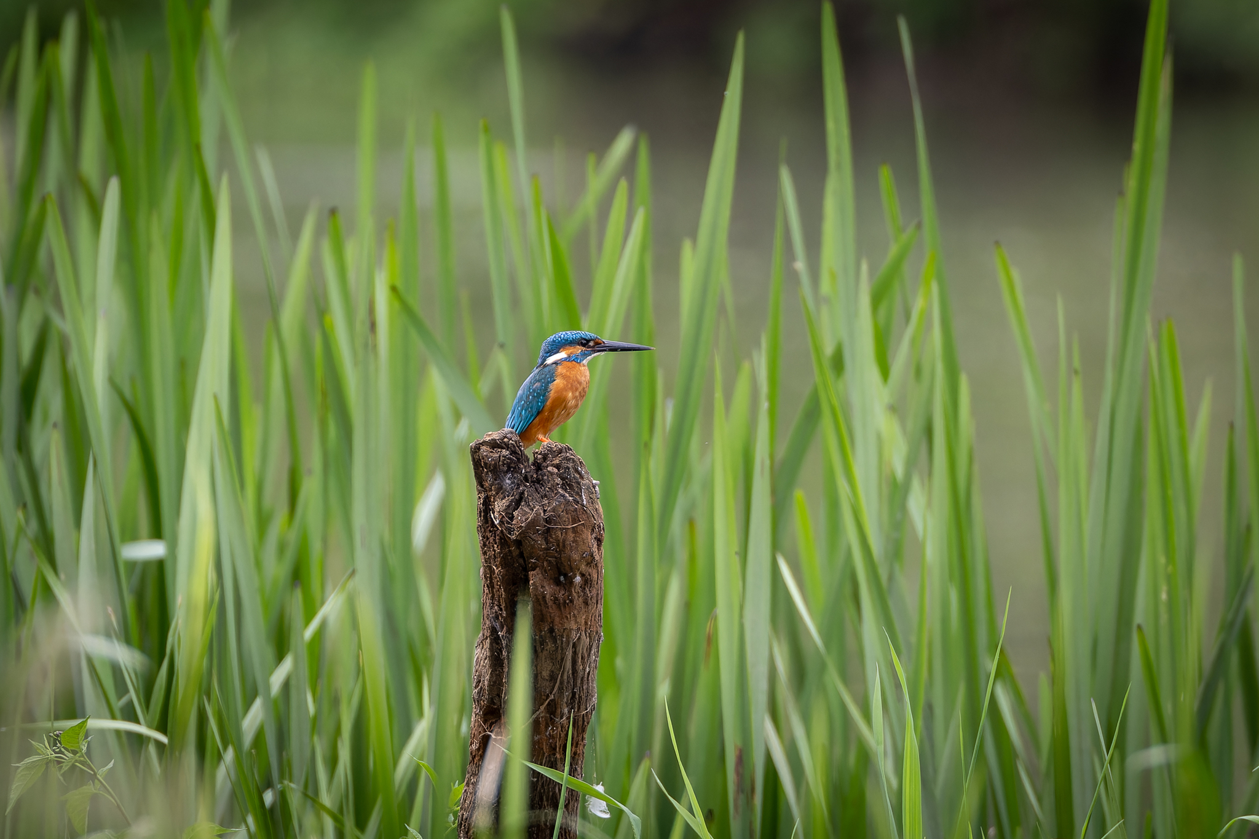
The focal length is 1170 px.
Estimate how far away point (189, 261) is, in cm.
91.3
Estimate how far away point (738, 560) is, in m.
0.745
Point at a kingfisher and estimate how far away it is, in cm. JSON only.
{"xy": [558, 384], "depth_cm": 74.7}
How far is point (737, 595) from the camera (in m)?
0.738
